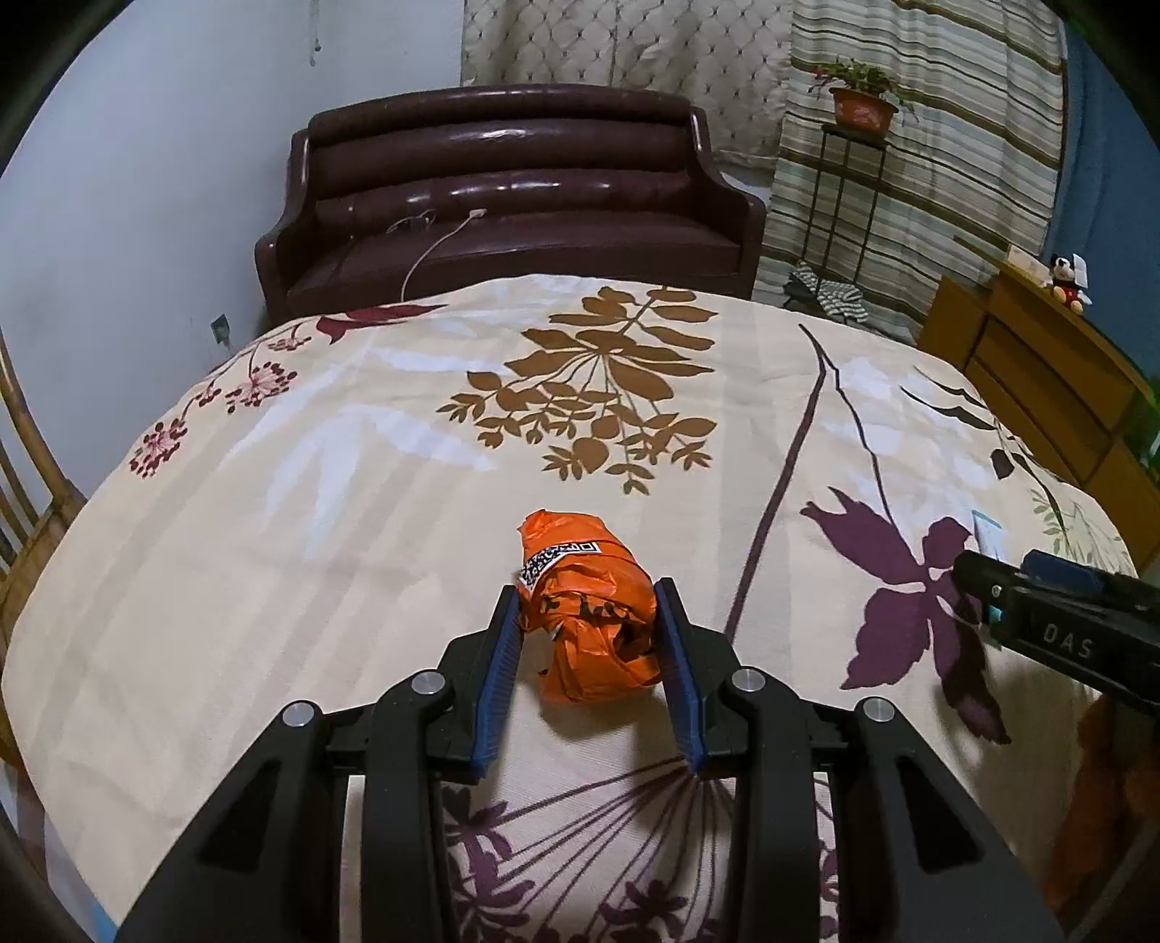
Which of the orange wrapper and the leaf-patterned cloth is at the greater distance from the camera? Tell me briefly.
=> The leaf-patterned cloth is farther.
Does a 20mm opening suffice to grasp the orange wrapper across its width?
=> Nope.
